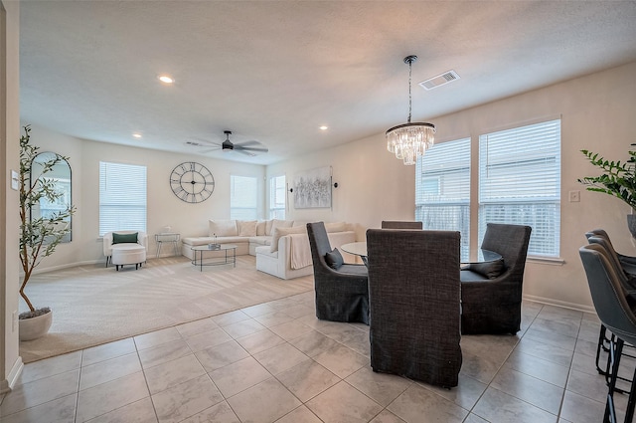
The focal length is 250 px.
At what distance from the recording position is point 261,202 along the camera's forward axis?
808 cm

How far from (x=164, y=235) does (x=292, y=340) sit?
17.4 ft

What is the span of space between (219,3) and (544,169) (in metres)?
3.88

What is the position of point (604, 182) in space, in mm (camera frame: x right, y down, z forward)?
(2656, -267, 2307)

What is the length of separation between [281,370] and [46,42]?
11.3 ft

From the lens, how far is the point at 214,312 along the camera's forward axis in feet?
9.34

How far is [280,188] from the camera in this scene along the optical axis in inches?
294

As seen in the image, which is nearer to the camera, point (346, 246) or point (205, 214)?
point (346, 246)

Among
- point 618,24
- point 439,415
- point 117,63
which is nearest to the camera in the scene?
point 439,415

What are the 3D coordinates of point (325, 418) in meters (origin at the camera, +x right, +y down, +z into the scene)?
(0.04, 1.14, 1.37)

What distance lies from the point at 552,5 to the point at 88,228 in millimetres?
7714

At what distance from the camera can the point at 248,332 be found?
7.75 ft

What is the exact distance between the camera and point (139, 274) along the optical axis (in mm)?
4492

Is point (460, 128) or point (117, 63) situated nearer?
point (117, 63)

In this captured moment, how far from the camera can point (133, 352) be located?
2.04 metres

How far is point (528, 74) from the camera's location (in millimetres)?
2752

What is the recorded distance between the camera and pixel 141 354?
2.01 metres

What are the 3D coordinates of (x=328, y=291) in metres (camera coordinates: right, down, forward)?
(0.11, 0.84, 2.62)

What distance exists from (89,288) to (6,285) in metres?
2.58

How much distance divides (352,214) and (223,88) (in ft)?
11.1

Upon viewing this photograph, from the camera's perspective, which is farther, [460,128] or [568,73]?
[460,128]

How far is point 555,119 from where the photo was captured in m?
3.01

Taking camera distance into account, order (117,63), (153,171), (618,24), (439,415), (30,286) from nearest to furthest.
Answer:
(439,415)
(618,24)
(117,63)
(30,286)
(153,171)
